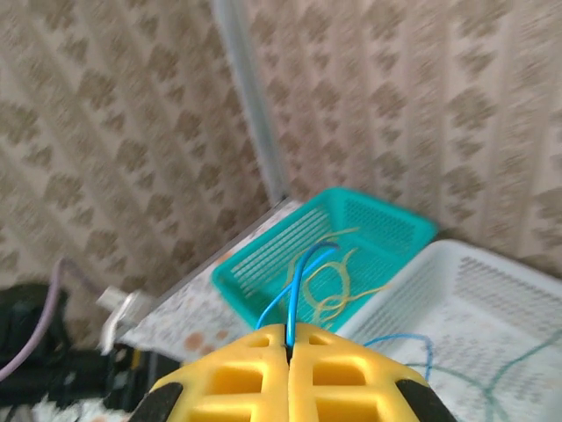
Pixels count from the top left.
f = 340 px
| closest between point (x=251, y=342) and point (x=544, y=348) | point (x=251, y=342) |
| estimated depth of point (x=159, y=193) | 763 millimeters |
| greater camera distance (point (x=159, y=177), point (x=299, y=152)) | point (x=299, y=152) |
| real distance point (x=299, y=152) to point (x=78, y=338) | 655 millimeters |
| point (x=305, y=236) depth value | 748 millimeters |
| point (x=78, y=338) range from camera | 726 millimeters |
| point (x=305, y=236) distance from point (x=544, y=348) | 443 millimeters |
